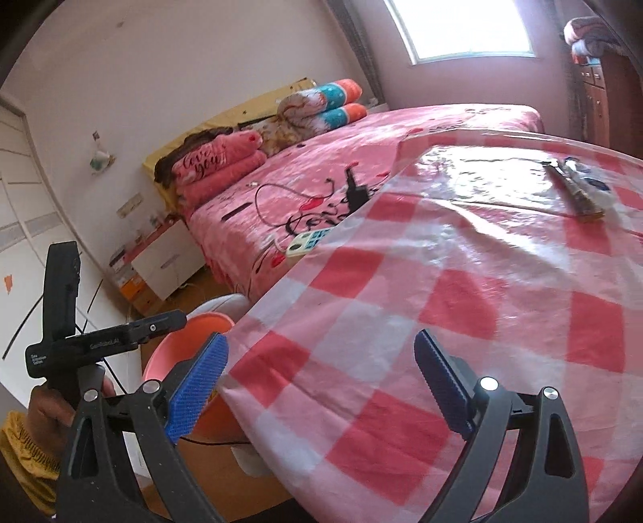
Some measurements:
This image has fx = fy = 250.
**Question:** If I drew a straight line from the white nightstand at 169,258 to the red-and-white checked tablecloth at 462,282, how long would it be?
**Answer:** 71.7 inches

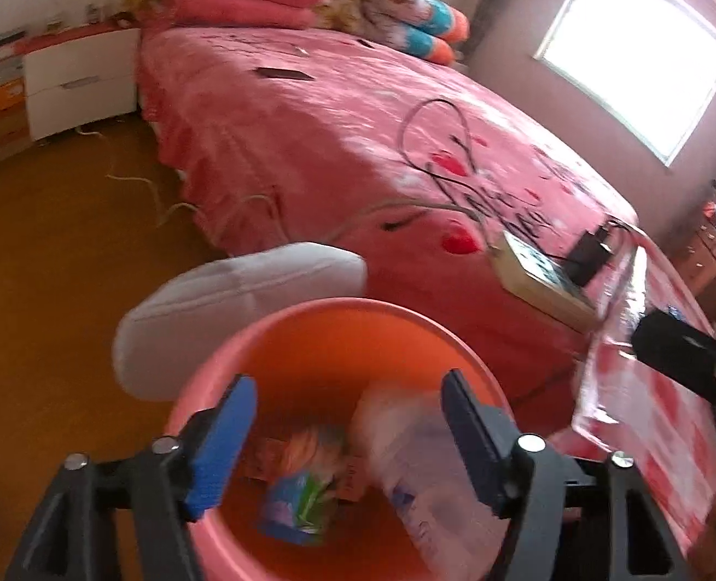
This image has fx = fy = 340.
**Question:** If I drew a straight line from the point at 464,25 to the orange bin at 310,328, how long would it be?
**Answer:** 88.2 inches

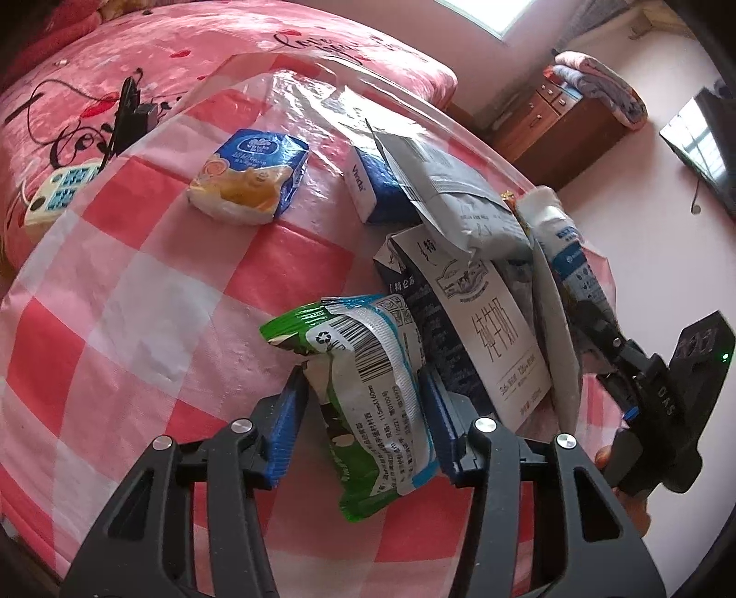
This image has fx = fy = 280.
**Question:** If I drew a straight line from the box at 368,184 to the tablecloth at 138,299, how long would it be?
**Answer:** 5.6 inches

